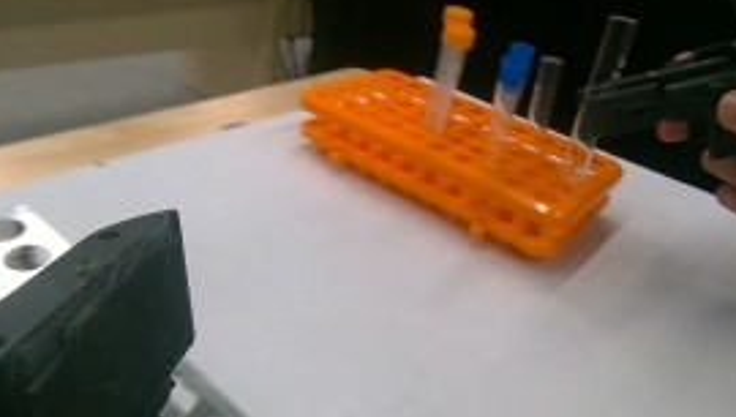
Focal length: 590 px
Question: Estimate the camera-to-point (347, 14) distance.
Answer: about 152.8 cm

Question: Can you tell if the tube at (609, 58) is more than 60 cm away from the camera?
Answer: no

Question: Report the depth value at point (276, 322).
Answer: about 32.8 cm

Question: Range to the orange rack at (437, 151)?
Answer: about 42.9 cm

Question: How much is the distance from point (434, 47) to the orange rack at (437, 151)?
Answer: about 107.7 cm

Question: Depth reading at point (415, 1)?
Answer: about 143.6 cm

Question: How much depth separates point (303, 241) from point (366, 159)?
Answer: about 6.8 cm

